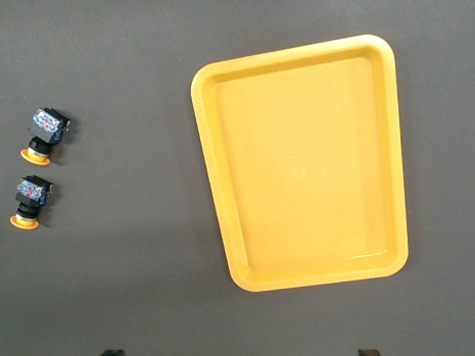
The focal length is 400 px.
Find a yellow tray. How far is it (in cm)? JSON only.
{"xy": [299, 129], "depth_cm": 55.5}
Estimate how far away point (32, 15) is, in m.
0.539
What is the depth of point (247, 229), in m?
0.608
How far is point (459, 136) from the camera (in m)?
0.542
